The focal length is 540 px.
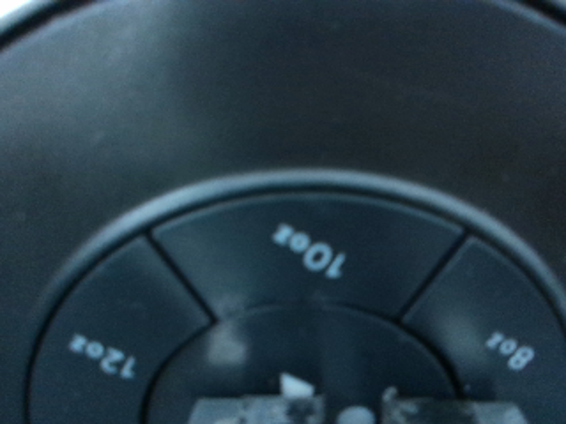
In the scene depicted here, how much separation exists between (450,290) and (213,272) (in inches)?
1.01

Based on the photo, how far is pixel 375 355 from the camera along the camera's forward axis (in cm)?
6.2

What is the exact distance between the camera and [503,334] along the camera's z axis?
61mm

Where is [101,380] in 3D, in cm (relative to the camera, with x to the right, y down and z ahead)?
(-2.2, 1.9, 6.2)

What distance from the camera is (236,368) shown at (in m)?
0.063

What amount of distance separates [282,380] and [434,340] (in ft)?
0.060

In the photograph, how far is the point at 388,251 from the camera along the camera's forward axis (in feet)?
0.186

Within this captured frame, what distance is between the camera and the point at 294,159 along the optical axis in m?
0.053

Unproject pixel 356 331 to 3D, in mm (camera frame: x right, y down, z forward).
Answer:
(7, 13, 61)

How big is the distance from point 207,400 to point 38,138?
0.035 metres

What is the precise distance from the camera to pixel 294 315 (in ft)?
0.196

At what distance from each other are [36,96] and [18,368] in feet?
0.103

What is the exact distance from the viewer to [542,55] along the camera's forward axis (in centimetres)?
4.9

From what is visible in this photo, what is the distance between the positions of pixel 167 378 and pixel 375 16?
0.045m

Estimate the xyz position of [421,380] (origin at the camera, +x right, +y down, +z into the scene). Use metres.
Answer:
(0.015, 0.020, 0.064)

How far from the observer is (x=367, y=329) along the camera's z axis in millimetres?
61

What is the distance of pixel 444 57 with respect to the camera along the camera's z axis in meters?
0.049
